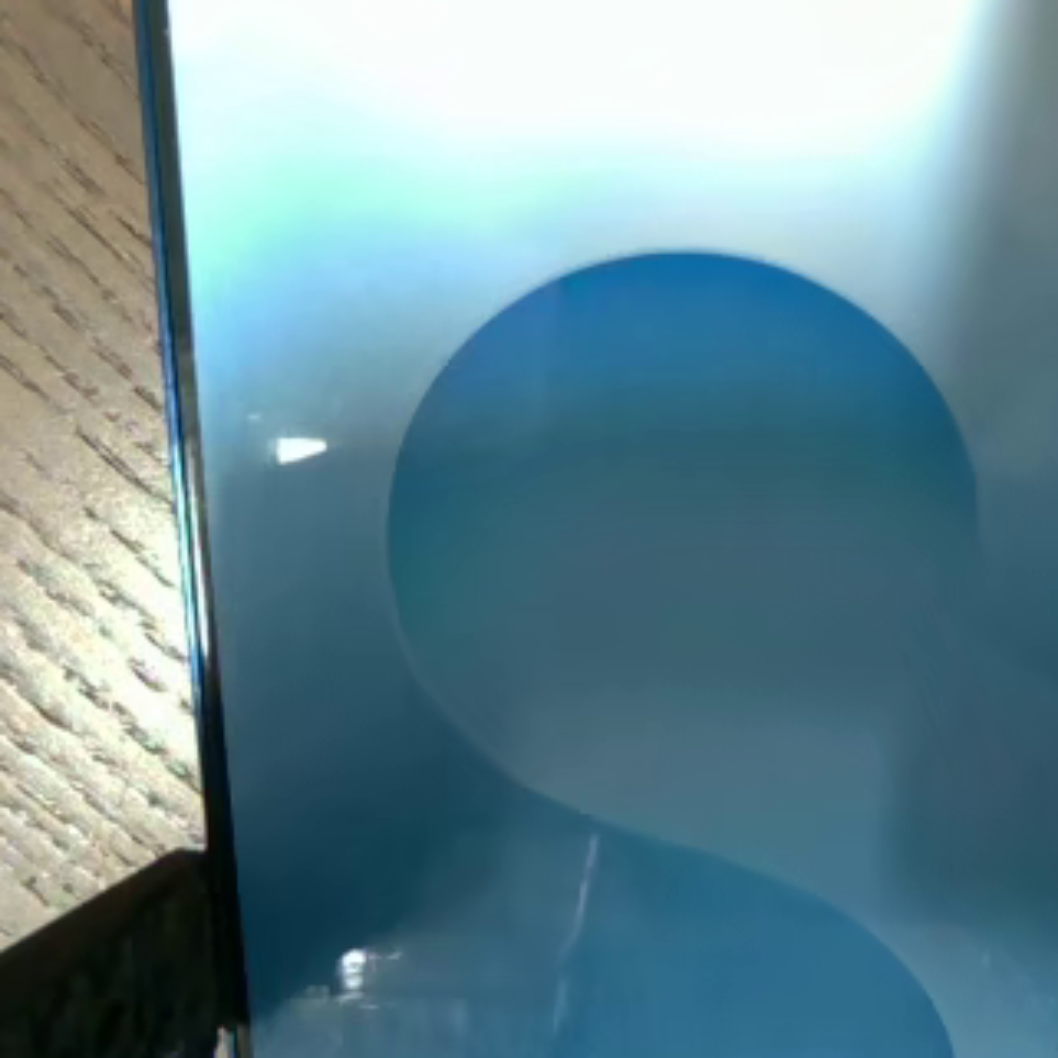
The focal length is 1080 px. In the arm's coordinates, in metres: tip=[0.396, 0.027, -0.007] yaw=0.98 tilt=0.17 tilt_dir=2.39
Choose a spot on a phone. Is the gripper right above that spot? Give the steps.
Phone: pixel (706, 255)
Spot straight below the gripper: (656, 916)
Offset right in the picture ≈ 0.003 m
Offset up in the picture ≈ 0.057 m
Picture right, in the arm's axes = (cos(yaw), sin(yaw)) = (cos(0.98), sin(0.98)) = (0.557, 0.830)
Picture up, in the arm's axes = (-sin(yaw), cos(yaw)) = (-0.830, 0.557)
Move = offset right · picture right + offset up · picture up = 0.003 · (0.557, 0.830) + 0.057 · (-0.830, 0.557) = (-0.046, 0.034) m
New position = tip + move = (0.396, 0.027) + (-0.046, 0.034) = (0.350, 0.061) m
Length of the move = √((-0.046)² + 0.034²) = 0.057 m
Lined up (within 0.02 m)? 0.057 ≥ 0.02, so no
